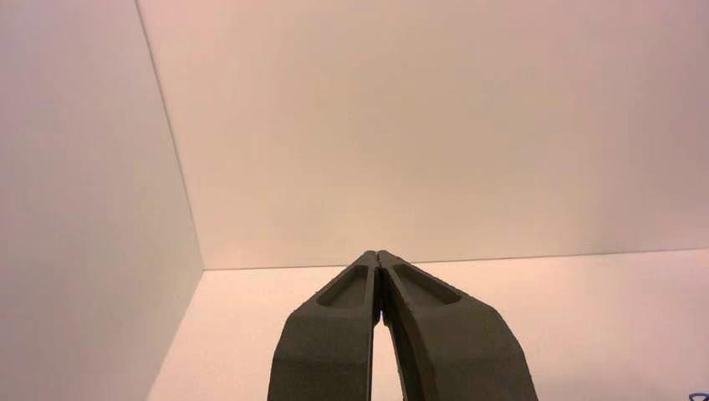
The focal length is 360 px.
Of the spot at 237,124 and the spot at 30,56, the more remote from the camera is the spot at 237,124.
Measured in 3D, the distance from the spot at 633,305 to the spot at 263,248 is 0.57 meters.
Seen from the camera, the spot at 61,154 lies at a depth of 0.32 meters.
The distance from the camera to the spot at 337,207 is 0.57 meters.
